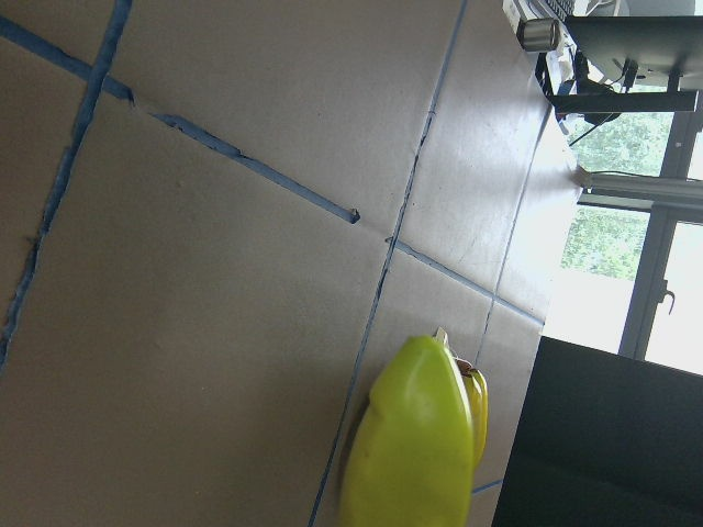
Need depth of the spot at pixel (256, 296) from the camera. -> About 472 mm.
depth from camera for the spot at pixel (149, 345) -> About 390 mm.
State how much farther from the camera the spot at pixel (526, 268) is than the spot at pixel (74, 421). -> About 740 mm.
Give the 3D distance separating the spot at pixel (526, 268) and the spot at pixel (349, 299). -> About 628 mm.
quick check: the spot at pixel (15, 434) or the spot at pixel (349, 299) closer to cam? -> The spot at pixel (15, 434).
